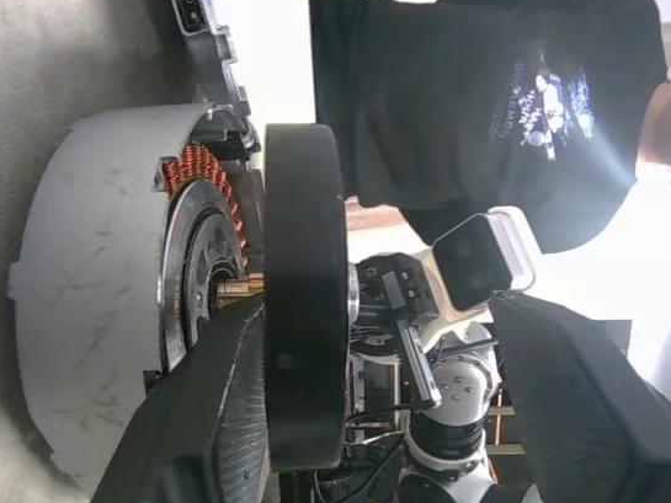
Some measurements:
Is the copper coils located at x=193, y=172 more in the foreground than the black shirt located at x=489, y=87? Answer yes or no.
yes
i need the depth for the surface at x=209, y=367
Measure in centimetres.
8.1 centimetres
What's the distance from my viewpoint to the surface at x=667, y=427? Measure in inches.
2.4 inches
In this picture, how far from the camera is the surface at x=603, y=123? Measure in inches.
32.0 inches
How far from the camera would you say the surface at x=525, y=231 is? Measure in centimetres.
23.5 centimetres
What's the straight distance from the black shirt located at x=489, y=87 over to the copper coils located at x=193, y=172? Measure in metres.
0.757 metres
